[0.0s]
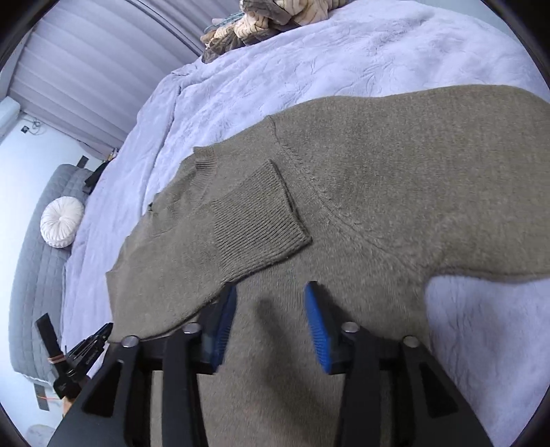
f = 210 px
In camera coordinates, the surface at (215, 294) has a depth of 0.157 metres.
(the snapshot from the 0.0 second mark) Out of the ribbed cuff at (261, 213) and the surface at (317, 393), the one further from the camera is the ribbed cuff at (261, 213).
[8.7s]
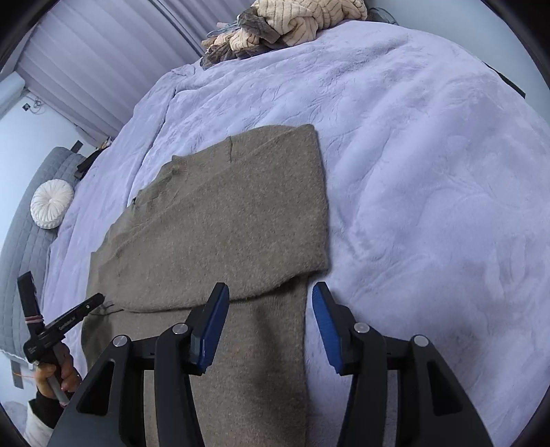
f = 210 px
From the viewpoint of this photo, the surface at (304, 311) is 0.127 metres away.
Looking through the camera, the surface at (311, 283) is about 0.135 metres away.
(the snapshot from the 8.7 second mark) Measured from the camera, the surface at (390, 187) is 0.129 metres away.
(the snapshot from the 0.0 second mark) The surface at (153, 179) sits 0.340 metres from the camera.
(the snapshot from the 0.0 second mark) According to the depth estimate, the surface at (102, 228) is 0.438 metres from the camera.
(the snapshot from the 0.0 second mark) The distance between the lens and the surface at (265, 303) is 0.131 metres.
